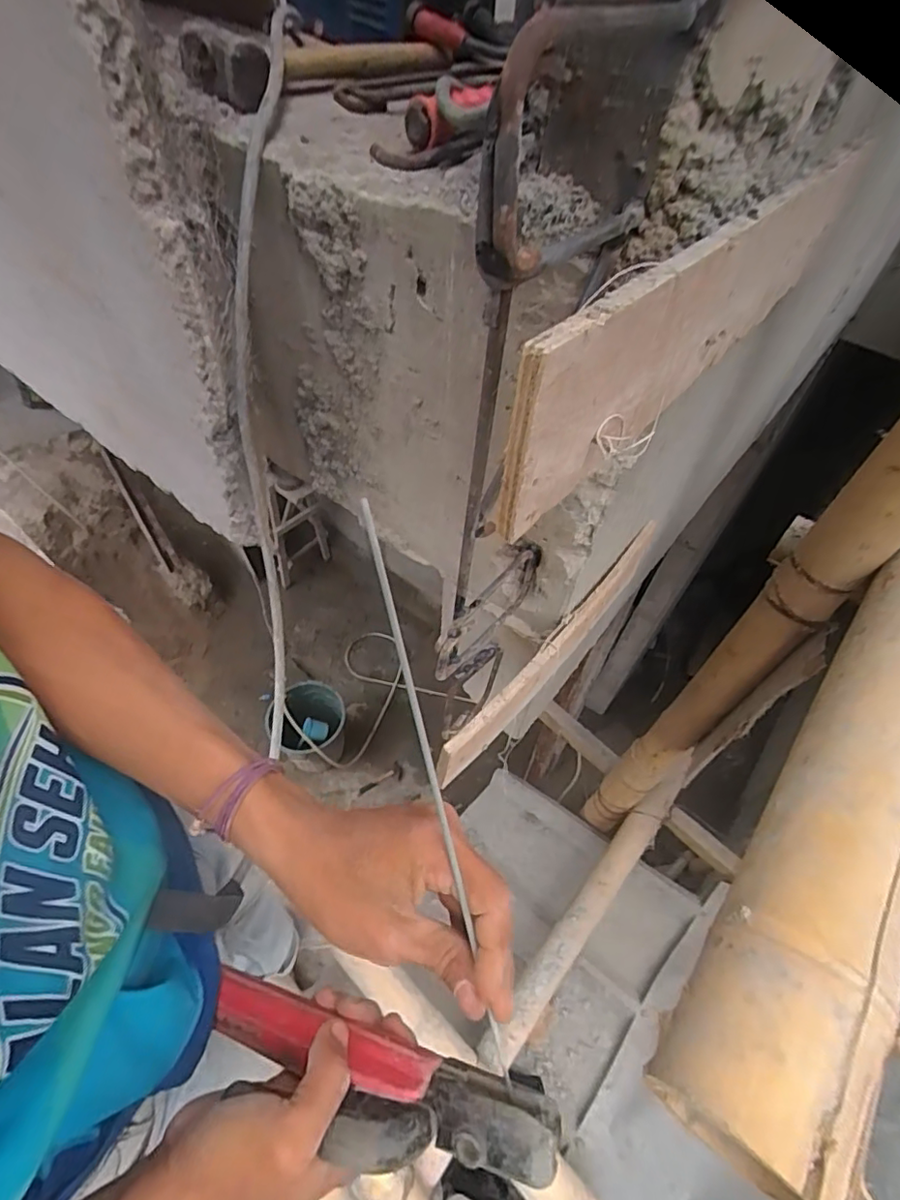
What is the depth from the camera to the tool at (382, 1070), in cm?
30.3
